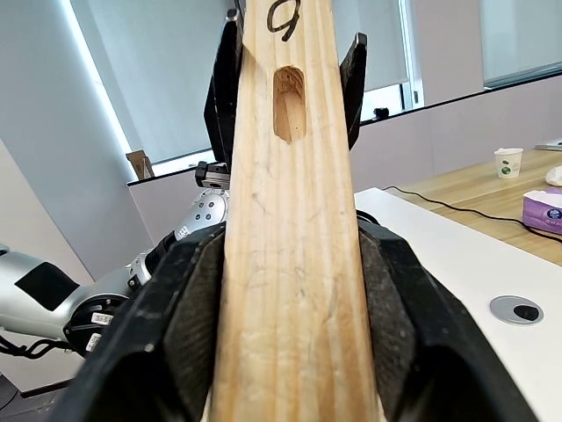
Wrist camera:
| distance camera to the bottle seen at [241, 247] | Not in this picture. |
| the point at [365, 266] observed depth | 0.07 m. |
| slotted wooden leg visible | True. |
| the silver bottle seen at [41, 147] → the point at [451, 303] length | No silver bottle in view. |
